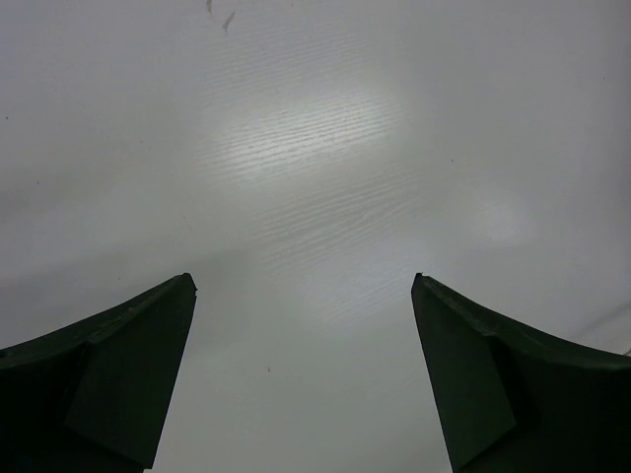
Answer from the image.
- What is the depth value of the surface at 614,29?
- Somewhere near 40.5 cm.
- Say how far the surface at 18,114 is from the surface at 20,114.
- approx 0.1 cm
- How do the surface at 20,114 and the surface at 16,369 compare, which is closer to the camera?
- The surface at 16,369 is nearer the lens.
- What distance separates the surface at 404,262 from the camera?
- It's roughly 34.4 cm from the lens.
- Which has more distance from the camera: the surface at 18,114 or the surface at 414,22?
- The surface at 414,22 is the farther one.
- Please estimate how far the surface at 404,262 lies from the surface at 230,168.
- Around 17.1 cm, point to point.
- How far away from the viewer does the surface at 230,168 sit?
- The camera is 27.7 cm from the surface at 230,168.
